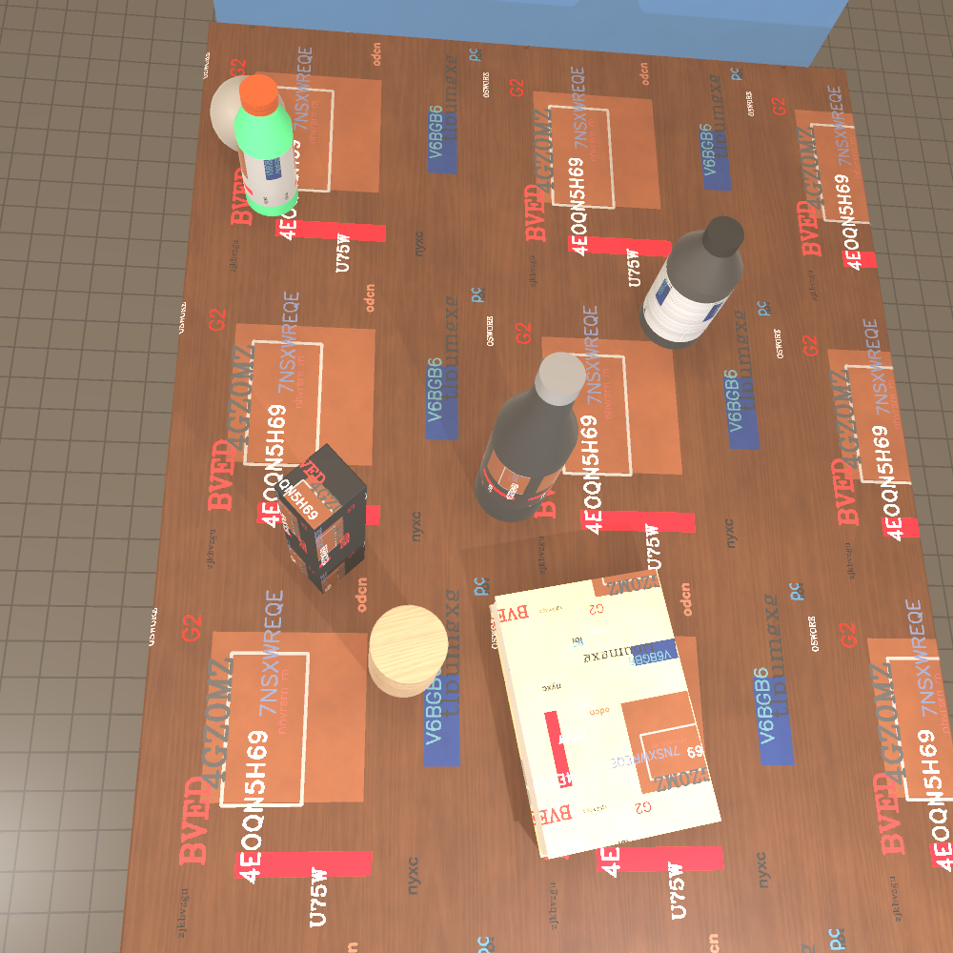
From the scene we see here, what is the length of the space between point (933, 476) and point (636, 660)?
120.2 centimetres

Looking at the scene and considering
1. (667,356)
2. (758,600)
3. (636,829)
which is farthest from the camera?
(667,356)

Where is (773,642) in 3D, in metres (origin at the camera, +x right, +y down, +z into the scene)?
(0.246, 0.138, 0.833)

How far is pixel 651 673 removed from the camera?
0.778 m

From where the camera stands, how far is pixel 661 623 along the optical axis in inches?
31.18

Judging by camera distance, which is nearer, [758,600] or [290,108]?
[758,600]

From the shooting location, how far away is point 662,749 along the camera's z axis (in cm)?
76.0

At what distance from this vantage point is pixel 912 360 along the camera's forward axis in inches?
72.23

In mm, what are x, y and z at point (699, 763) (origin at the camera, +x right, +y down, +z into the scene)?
(168, 217, 760)

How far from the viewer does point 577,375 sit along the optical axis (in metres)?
0.635

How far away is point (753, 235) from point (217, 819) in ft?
2.299

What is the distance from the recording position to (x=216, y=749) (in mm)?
756

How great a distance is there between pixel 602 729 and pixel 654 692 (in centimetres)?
5.0

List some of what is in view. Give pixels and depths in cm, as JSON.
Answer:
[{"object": "bottle", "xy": [266, 148], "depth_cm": 82.0}]

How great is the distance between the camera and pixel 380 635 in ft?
2.340

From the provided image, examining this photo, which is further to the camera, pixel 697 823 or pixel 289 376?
pixel 289 376

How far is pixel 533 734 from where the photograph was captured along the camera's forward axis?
2.469 feet

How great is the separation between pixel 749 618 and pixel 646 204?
0.404 meters
